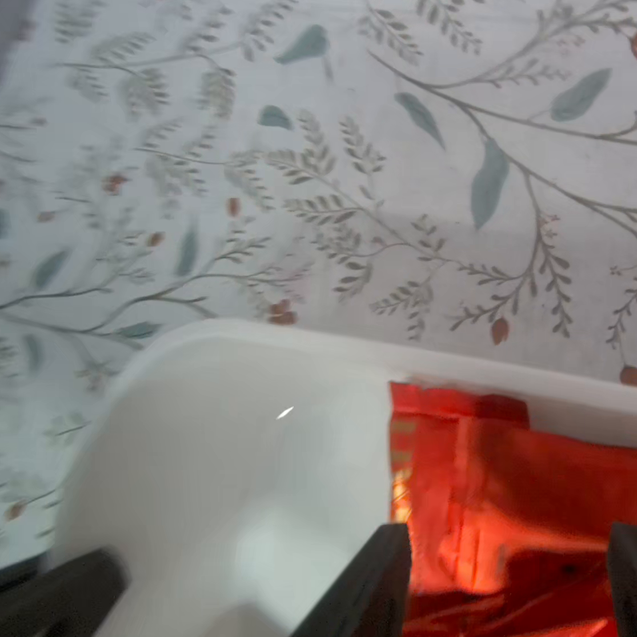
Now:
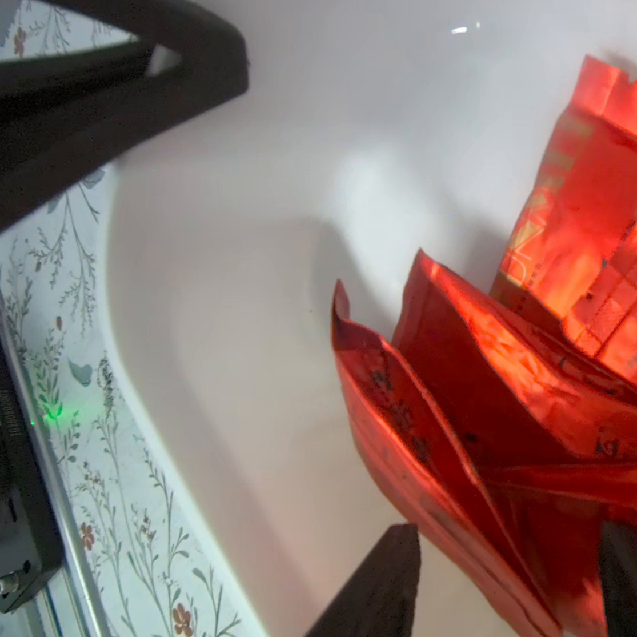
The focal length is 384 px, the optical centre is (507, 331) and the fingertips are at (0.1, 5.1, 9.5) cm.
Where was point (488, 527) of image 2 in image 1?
out of view
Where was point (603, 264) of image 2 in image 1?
[449, 503]
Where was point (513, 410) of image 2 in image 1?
out of view
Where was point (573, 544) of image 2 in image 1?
out of view
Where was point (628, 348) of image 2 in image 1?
[490, 555]
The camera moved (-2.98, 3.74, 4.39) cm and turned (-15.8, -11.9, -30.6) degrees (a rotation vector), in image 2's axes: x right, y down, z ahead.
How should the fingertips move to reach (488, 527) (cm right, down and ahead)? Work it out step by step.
Same point in image 1: out of view, so can't triangulate
Depth ≈ 9.3 cm
Right of the camera ≈ -0.5 cm
Down from the camera ≈ 4.4 cm
Offset = (right, down, depth) − fingertips = (-0.5, 4.4, 9.3) − (0.1, 5.1, 9.5) = (-0.6, -0.7, -0.2) cm
Would the fingertips close on that exact spot? yes
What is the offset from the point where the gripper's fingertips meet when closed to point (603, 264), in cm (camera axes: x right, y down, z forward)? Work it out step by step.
Same point in image 1: (449, 503)
Lens distortion: small, but non-square pixels can throw off triangulation
Depth ≈ 10.5 cm
Right of the camera = (x − centre x) × depth ÷ focal length = (603 − 507) × 10.5 ÷ 384 = 2.6 cm
Down from the camera = (y − centre y) × depth ÷ focal length = (264 − 331) × 10.5 ÷ 384 = -1.8 cm
Offset = (right, down, depth) − fingertips = (2.6, -1.8, 10.5) − (0.1, 5.1, 9.5) = (2.5, -6.9, 1.0) cm
Would the fingertips close on that exact spot? no
